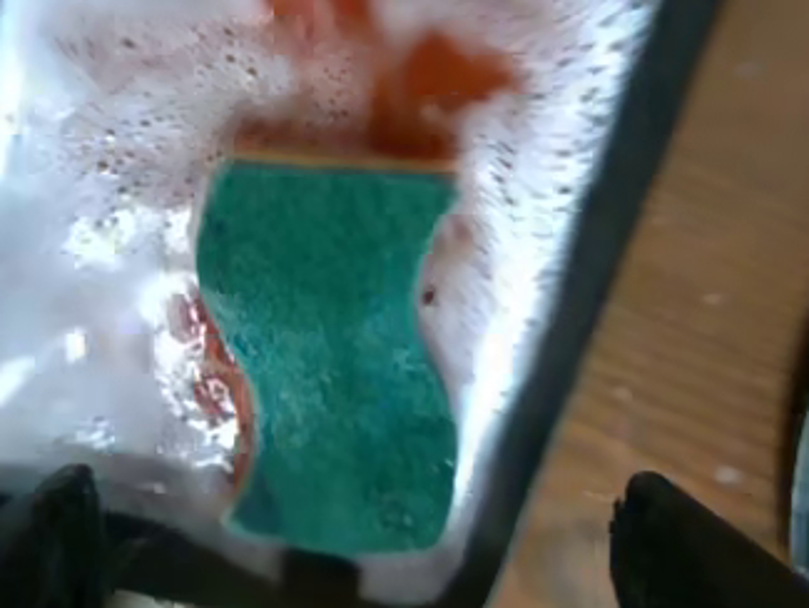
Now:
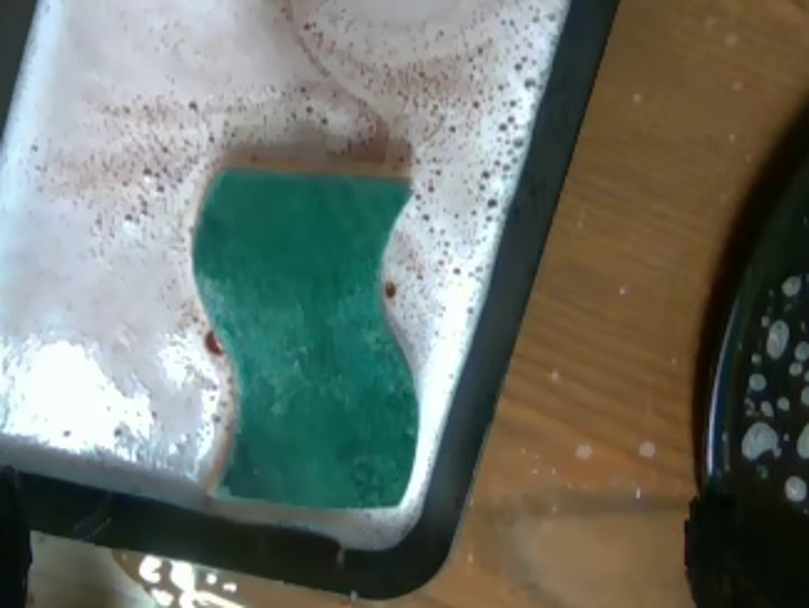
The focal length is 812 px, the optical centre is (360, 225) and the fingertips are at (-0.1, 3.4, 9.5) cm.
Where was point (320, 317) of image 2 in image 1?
[344, 338]
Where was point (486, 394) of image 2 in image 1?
[540, 421]
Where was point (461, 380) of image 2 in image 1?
[513, 399]
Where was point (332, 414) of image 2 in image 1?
[358, 448]
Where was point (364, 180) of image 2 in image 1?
[400, 177]
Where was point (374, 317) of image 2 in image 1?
[407, 335]
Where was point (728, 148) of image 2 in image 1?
out of view
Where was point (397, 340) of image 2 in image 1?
[432, 358]
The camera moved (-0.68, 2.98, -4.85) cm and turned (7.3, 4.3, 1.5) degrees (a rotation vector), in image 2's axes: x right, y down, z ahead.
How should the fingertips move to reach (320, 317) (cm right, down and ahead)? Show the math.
Same point in image 1: (344, 338)
Lens distortion: small
Corrected for the turn = (344, 338) rotated by (-7.3, -4.3, -1.5) degrees = (286, 448)
Shift in y = 448 - 317 = 131 px
Pixels from centre = 448 - 225 = 223 px
Depth = (focal length * move down - pixels from centre * move ahead) / shift = (812 * 2.98 - 223 * (-4.85)) / 131 = (2419.76 - (-1081.55)) / 131 = 3501.31 / 131 = 26.7 cm
Right of the camera = (x - centre x) * depth / focal length = (320 - 360) * 26.7 / 812 = -1.3 cm
Down from the camera = (y - centre y) * depth / focal length = (317 - 225) * 26.7 / 812 = 3.0 cm
Offset = (right, down, depth) - fingertips = (-1.3, 3.0, 26.7) - (-0.1, 3.4, 9.5) = (-1.2, -0.4, 17.2) cm
Would closing now pinch that exact spot? no
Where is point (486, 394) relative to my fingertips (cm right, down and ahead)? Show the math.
Same point in image 1: (540, 421)
Lens distortion: small
Corrected for the turn = (540, 421) rotated by (-7.3, -4.3, -1.5) degrees = (489, 527)
Shift in y = 527 - 394 = 133 px
Pixels from centre = 527 - 225 = 302 px
Depth = (focal length * move down - pixels from centre * move ahead) / shift = (812 * 2.98 - 302 * (-4.85)) / 133 = (2419.76 - (-1464.7)) / 133 = 3884.46 / 133 = 29.2 cm
Right of the camera = (x - centre x) * depth / focal length = (486 - 360) * 29.2 / 812 = 4.5 cm
Down from the camera = (y - centre y) * depth / focal length = (394 - 225) * 29.2 / 812 = 6.1 cm
Offset = (right, down, depth) - fingertips = (4.5, 6.1, 29.2) - (-0.1, 3.4, 9.5) = (4.6, 2.7, 19.7) cm
Would closing now pinch that exact spot? no
